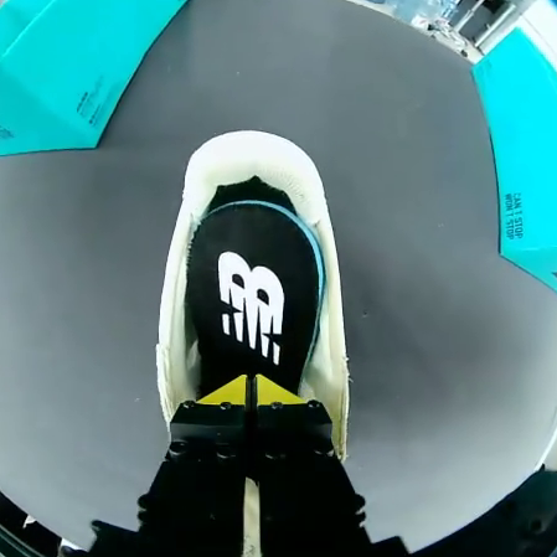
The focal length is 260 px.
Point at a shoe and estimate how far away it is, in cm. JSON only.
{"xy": [251, 294], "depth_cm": 10.6}
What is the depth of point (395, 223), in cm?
18.4
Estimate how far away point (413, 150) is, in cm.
18.3
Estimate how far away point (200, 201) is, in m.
0.094
